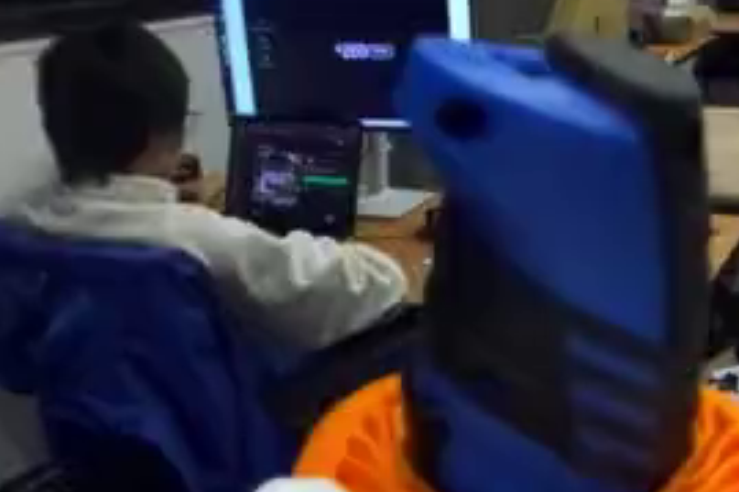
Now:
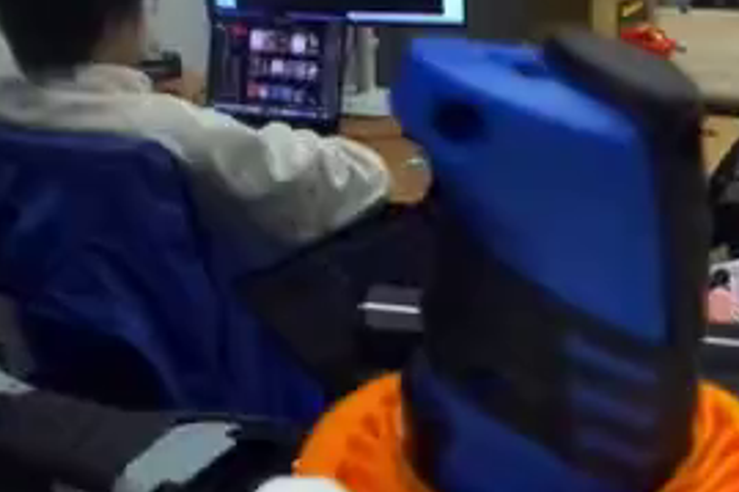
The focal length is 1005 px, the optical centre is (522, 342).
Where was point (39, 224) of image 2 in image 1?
[68, 330]
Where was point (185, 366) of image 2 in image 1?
[205, 466]
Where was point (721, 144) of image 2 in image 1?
[725, 243]
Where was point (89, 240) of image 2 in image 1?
[115, 345]
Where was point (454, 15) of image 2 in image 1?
hidden
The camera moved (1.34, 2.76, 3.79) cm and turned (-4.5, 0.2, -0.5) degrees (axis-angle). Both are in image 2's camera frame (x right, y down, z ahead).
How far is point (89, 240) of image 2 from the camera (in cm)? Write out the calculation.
In image 1: (115, 345)
Lens distortion: small
Corrected for the turn = (115, 345) rotated by (4.5, -0.2, 0.5) degrees = (110, 262)
Shift in y = 262 − 240 = 22 px
Pixels from centre = 262 − 342 = -80 px
Depth = (focal length × move down − pixels from centre × move ahead) / shift = (1005 × 2.76 − (-80) × 3.79) / 22 = (2773.8 − (-303.2)) / 22 = 3077 / 22 = 139.9 cm
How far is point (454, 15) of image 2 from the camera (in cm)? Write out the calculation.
In image 1: hidden, so can't triangulate
Depth ≈ 192.7 cm
